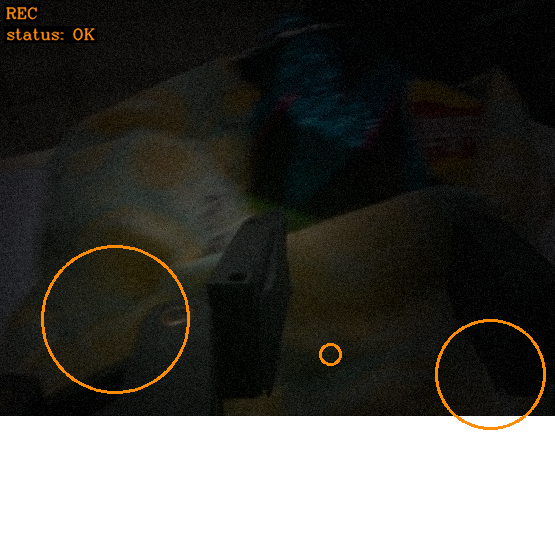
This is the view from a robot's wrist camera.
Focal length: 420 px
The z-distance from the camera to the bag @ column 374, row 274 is 101 mm.
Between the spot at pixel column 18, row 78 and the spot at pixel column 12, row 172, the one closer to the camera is the spot at pixel column 12, row 172.
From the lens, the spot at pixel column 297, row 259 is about 101 mm away.
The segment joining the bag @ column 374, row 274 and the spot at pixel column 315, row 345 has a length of 24 mm.
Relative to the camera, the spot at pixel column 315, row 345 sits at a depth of 106 mm.
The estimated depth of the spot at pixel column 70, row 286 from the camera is 119 mm.
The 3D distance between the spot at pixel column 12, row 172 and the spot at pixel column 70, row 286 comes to 397 mm.
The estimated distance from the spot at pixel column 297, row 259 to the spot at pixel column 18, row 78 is 1512 mm.
